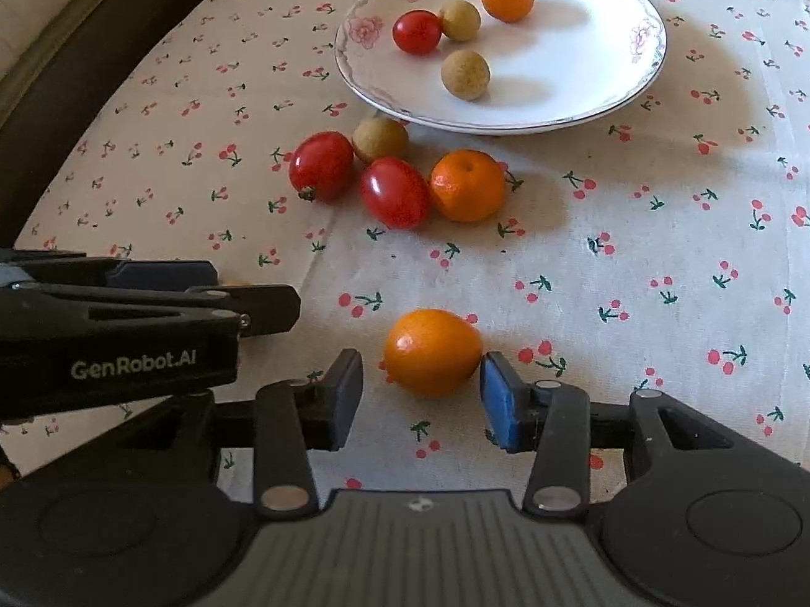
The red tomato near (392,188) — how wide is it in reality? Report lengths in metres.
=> ~0.034 metres
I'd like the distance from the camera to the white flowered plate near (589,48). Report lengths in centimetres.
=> ~23.7 centimetres
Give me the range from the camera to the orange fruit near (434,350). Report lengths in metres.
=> ~0.143 metres
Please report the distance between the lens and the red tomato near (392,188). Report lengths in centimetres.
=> ~19.5 centimetres
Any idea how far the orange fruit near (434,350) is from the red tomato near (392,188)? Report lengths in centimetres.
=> ~7.9 centimetres
